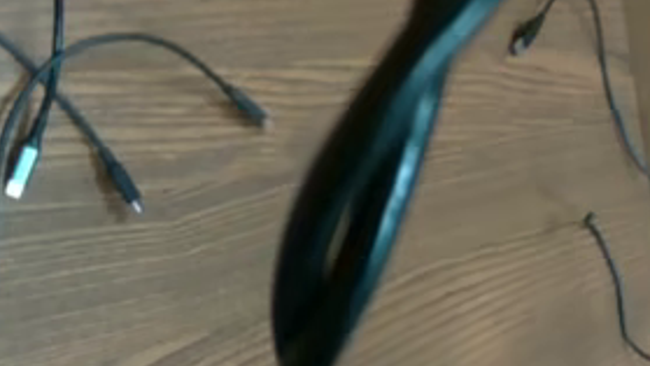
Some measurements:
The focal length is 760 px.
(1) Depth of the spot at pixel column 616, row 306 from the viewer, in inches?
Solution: 33.1 inches
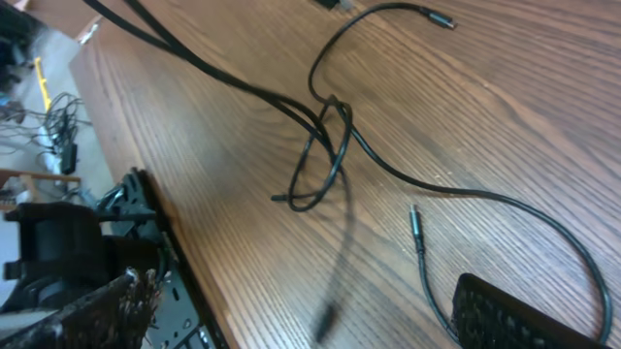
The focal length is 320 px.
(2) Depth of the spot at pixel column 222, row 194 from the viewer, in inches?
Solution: 15.3 inches
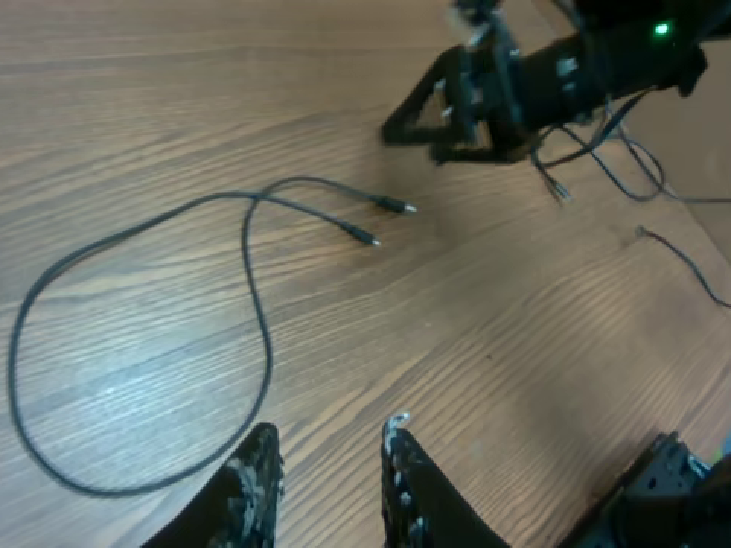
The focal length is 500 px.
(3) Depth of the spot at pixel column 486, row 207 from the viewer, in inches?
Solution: 24.1 inches
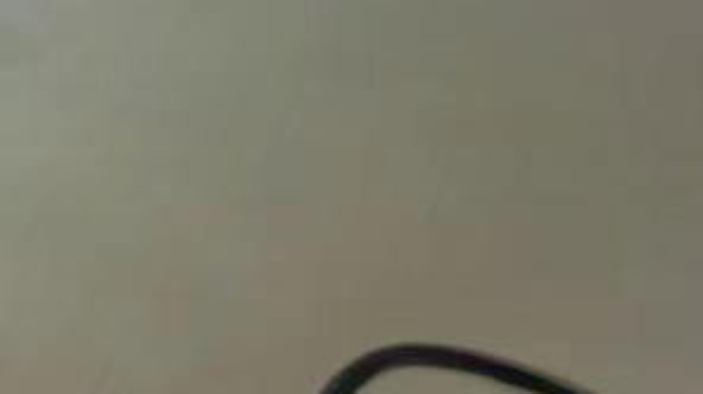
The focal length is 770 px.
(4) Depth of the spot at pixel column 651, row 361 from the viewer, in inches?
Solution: 20.3 inches
